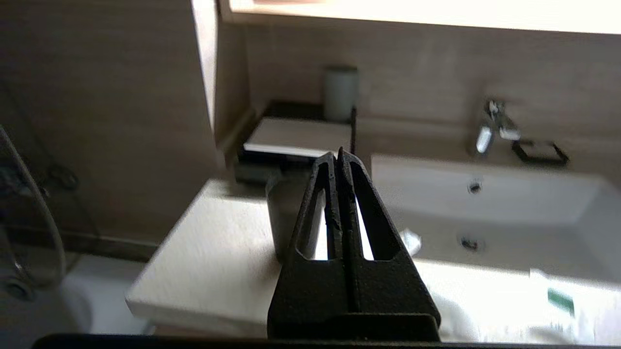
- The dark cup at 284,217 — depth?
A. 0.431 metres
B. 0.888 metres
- A
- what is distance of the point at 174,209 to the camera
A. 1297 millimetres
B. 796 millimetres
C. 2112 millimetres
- B
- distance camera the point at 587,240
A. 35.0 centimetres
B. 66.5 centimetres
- B
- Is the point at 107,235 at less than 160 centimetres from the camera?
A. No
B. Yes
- B
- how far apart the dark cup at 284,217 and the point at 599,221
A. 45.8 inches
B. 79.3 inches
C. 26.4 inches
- C
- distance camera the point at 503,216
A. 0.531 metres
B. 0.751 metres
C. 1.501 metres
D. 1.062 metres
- B
